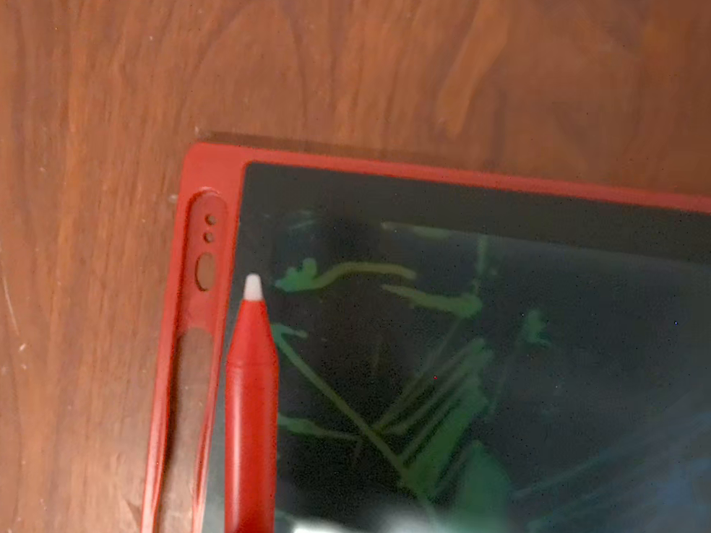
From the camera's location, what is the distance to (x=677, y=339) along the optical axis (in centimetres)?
11.5

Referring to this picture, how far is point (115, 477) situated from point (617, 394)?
119 mm

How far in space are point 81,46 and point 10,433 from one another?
0.312 ft

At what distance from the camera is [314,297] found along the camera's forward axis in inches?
4.38

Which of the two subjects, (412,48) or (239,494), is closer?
(239,494)

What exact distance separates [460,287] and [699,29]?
0.063 meters

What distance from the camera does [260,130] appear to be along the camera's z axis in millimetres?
111

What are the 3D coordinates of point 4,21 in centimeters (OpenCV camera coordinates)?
(-8.6, -5.7, 10.9)

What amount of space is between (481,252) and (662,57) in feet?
0.157

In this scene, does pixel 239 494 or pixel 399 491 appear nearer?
pixel 239 494

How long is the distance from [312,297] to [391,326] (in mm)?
19

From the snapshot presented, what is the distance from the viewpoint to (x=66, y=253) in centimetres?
11.1

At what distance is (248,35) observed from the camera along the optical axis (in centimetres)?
11.1

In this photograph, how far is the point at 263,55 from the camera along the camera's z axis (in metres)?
0.111

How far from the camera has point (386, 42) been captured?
112 millimetres

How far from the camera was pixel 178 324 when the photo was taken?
112mm

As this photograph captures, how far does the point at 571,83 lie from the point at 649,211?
2.9 cm

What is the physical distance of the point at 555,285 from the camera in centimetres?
11.3

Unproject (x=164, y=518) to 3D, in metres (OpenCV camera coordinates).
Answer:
(-0.049, 0.061, 0.114)

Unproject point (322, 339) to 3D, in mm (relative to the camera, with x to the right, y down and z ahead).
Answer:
(-8, 16, 112)
